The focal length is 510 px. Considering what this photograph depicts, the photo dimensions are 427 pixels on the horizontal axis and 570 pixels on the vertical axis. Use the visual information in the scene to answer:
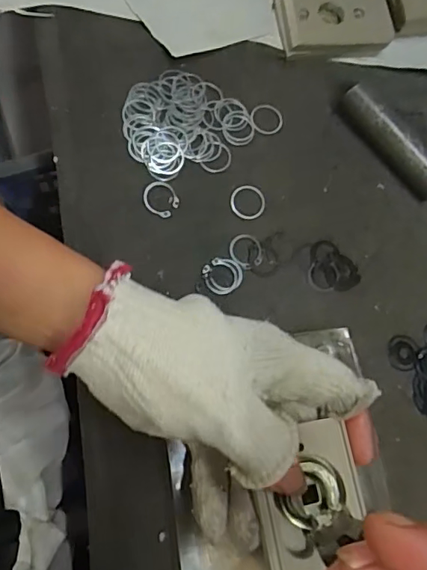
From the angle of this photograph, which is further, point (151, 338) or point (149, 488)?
point (149, 488)

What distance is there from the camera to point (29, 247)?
9.59 inches

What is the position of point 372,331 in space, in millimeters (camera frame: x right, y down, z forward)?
(103, 30, 342)

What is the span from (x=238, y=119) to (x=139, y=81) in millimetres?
75

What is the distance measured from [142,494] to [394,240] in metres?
0.233

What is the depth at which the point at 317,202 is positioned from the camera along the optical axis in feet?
1.170

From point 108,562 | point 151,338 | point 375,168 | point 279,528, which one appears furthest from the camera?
point 375,168

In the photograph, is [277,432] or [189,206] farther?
[189,206]

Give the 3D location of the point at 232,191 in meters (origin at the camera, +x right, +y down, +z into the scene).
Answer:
(0.012, -0.063, 0.341)

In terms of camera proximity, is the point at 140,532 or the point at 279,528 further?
the point at 140,532

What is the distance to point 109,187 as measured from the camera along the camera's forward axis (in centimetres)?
32.8

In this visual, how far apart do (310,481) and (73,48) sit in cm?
31.2

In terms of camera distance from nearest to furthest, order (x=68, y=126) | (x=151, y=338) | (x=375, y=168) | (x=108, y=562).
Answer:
(x=151, y=338) < (x=108, y=562) < (x=68, y=126) < (x=375, y=168)

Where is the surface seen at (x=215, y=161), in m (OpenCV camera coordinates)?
(0.001, -0.086, 0.347)

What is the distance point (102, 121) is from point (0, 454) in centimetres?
22.9

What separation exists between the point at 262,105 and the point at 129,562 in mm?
303

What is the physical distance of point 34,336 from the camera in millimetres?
239

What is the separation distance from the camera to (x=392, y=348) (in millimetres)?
341

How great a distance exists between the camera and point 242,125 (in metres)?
0.357

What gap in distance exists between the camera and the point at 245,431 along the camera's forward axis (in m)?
0.216

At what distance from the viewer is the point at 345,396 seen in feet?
0.826

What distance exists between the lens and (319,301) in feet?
1.116

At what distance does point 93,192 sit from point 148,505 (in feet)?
0.635
